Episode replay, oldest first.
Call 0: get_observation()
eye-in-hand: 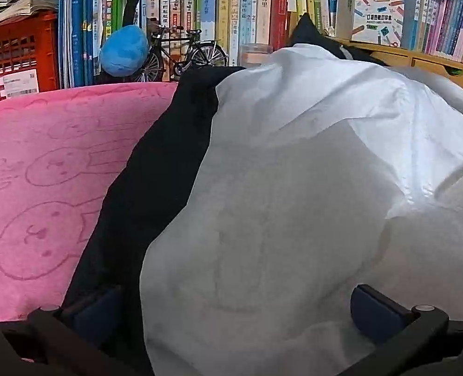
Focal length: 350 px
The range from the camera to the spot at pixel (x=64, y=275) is 16.4 cm.
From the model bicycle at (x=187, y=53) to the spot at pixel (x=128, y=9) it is 11.9 cm.
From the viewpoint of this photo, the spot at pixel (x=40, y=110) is 39.9 cm away.
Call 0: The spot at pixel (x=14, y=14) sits 32.8 cm from the camera.
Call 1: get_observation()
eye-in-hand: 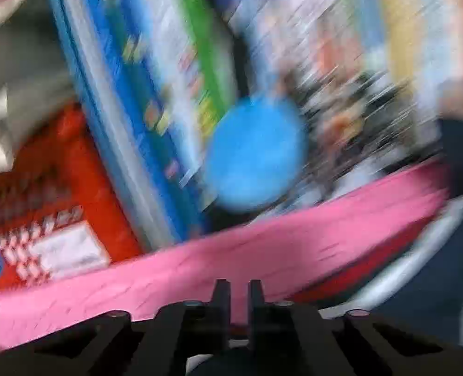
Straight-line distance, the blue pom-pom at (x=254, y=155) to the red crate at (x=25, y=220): 19.0 cm.
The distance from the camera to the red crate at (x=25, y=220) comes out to 24.6 cm.
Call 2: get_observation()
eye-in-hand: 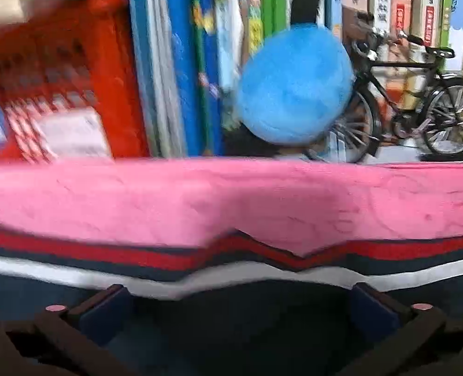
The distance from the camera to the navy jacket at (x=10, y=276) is 16.8 cm.
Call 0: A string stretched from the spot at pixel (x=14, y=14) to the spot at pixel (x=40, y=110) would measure 13.5 cm.
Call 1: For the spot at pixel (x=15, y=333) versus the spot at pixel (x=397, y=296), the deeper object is the spot at pixel (x=15, y=333).
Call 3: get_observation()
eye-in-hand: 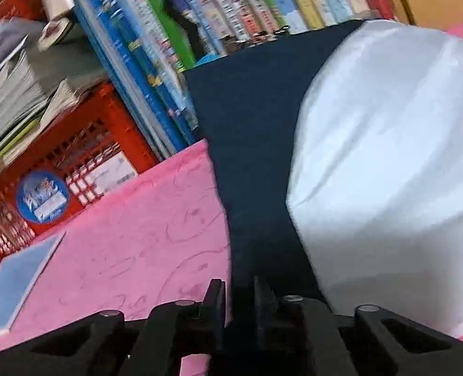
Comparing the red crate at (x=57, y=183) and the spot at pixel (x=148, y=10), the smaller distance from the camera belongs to the spot at pixel (x=148, y=10).
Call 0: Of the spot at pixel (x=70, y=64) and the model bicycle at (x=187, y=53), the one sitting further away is the model bicycle at (x=187, y=53).
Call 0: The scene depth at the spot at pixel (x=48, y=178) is 24.9 cm.
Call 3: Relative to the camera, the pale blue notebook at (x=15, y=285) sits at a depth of 37.3 cm.
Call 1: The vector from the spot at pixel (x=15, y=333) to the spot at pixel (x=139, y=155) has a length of 18.1 cm.
